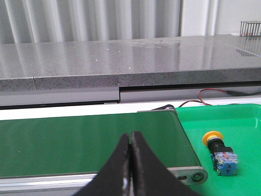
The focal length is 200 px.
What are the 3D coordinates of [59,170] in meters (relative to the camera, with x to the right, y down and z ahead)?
(-0.090, 0.100, 0.262)

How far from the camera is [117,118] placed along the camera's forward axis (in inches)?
14.63

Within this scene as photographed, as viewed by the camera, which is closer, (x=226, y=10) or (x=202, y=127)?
(x=202, y=127)

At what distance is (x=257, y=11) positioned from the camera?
3.444 ft

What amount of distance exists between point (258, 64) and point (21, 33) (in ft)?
3.35

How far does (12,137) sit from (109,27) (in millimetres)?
769

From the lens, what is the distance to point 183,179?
0.843 feet

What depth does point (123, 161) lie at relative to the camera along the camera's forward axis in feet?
0.27

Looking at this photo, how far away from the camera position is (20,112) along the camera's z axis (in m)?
0.56

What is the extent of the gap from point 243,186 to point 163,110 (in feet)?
0.57

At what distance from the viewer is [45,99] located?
0.57 m

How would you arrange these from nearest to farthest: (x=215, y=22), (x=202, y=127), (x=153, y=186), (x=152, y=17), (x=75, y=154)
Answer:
(x=153, y=186), (x=75, y=154), (x=202, y=127), (x=152, y=17), (x=215, y=22)

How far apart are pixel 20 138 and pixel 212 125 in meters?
0.39

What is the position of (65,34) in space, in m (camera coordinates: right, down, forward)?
(-0.314, -0.293, 1.000)

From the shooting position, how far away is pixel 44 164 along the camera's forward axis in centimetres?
27.4

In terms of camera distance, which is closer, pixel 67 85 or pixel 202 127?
pixel 202 127

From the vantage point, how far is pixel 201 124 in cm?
46.1

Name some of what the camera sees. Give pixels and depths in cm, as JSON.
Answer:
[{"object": "green tray", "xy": [244, 123], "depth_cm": 45.9}, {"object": "button", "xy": [220, 153], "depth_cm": 32.9}, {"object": "green conveyor belt", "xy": [90, 139], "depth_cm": 32.0}]
